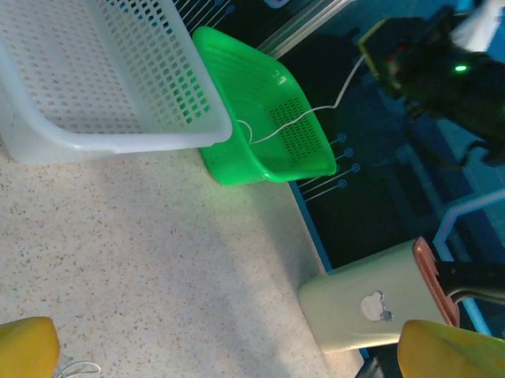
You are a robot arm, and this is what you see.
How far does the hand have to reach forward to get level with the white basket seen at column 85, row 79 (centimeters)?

About 37.2 centimeters along the axis.

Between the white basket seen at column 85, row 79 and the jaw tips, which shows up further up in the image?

In the image, the white basket seen at column 85, row 79 appears further up.

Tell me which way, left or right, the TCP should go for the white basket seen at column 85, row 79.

Pretty sure it's left.

